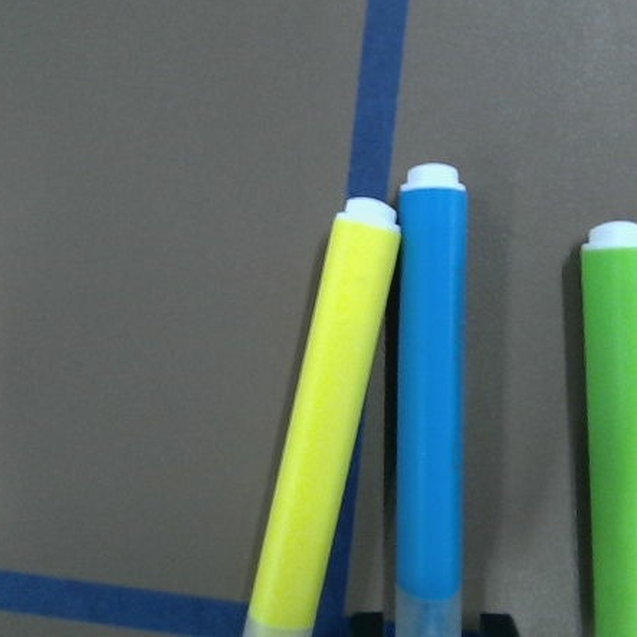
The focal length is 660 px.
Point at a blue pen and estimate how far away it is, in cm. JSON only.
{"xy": [433, 194], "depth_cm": 14.3}
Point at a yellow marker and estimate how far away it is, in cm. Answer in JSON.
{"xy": [360, 263], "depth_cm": 14.3}
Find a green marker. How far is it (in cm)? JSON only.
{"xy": [614, 255], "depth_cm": 14.2}
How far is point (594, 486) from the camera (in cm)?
14.8
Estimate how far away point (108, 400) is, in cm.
15.7
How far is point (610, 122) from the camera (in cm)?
15.7
